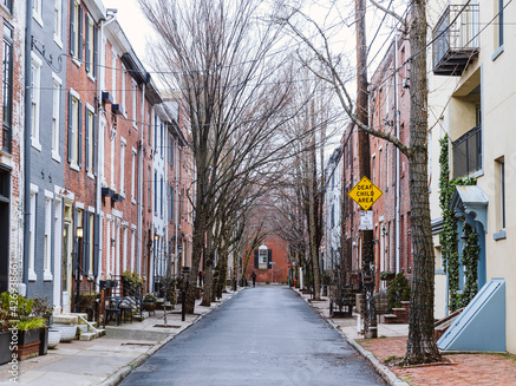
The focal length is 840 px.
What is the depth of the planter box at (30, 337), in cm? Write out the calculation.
Endpoints: (18, 338), (40, 335)
Actual size: about 36.6 cm
Size in the image = sqrt((40 - 18)^2 + (338 - 335)^2) = 22 px
Distance = focal length * actual size / size in the image = 840 * 36.6 / 22 = 1397.5 cm
